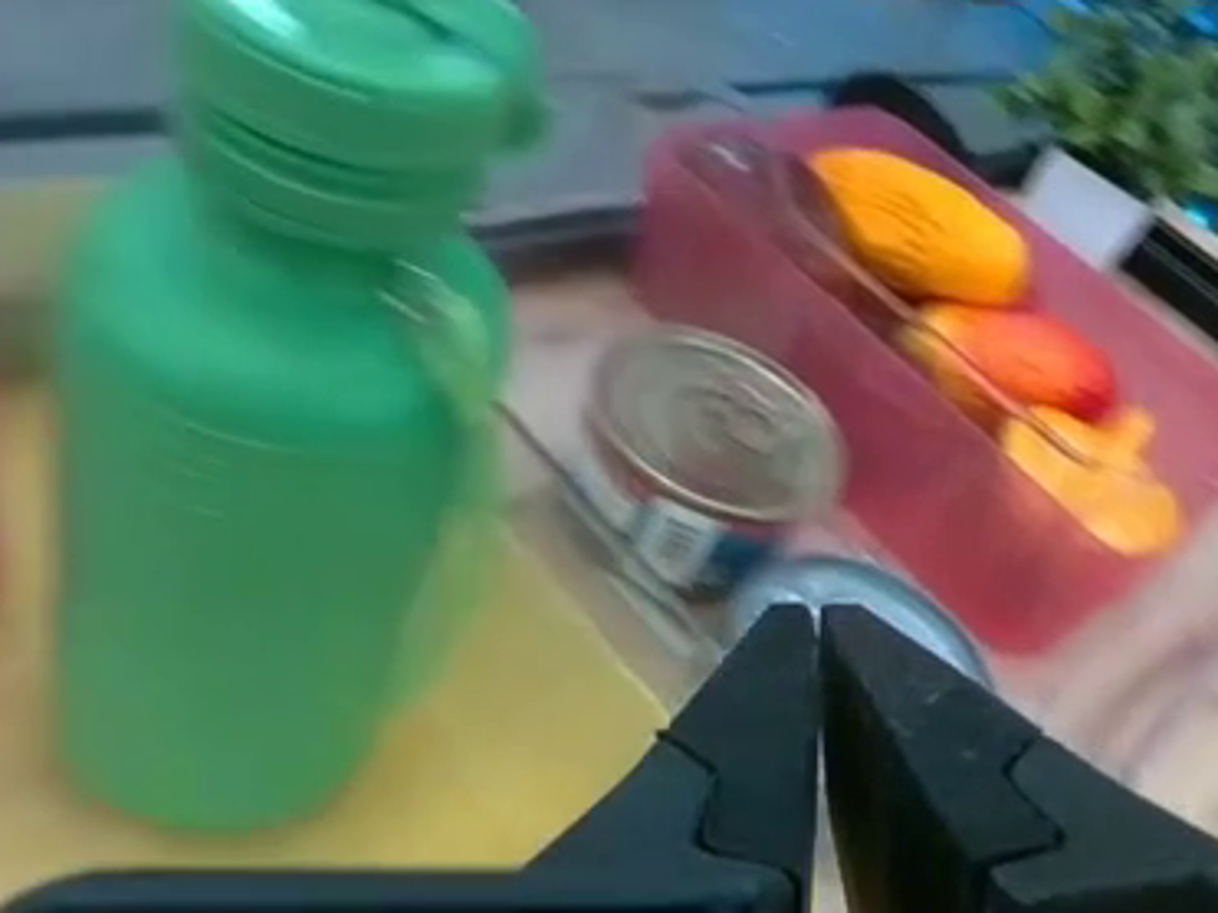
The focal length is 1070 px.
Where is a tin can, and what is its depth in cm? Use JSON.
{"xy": [710, 464], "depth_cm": 32.8}
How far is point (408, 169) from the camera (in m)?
0.145
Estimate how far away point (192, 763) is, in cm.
21.3
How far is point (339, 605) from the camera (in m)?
0.188
